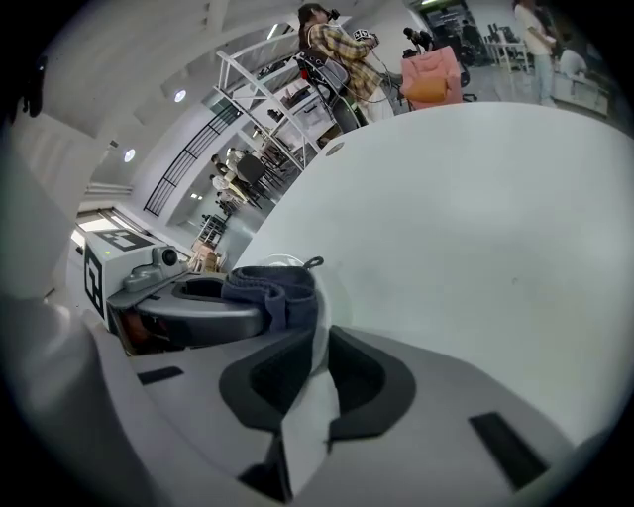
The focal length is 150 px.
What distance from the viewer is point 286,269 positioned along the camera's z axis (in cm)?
12.8

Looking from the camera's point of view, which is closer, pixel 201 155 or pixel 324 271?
pixel 324 271

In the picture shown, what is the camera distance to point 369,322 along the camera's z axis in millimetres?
112

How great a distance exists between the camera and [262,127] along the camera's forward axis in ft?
4.818

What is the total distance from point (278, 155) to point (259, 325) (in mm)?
5066

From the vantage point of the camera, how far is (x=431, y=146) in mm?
147

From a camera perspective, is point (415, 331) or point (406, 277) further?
point (406, 277)

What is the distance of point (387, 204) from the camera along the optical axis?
0.156 meters

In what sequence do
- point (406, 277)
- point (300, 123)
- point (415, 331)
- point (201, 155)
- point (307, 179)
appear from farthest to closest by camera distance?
point (201, 155) > point (300, 123) > point (307, 179) > point (406, 277) > point (415, 331)

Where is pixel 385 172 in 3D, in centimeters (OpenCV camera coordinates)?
(9.2, -11.2, 18.2)

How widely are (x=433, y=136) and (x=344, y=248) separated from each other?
21.4 cm

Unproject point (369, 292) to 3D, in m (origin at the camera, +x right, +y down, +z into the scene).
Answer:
(0.044, 0.034, 0.125)

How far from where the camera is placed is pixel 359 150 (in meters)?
0.259

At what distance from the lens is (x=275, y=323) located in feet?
0.312

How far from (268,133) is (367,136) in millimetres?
1926

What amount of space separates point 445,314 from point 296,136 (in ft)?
6.674

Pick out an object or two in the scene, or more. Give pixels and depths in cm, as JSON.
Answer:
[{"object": "folded cloth", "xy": [272, 286], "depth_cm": 10.7}]

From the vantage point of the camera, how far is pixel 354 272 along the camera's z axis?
14.5 cm
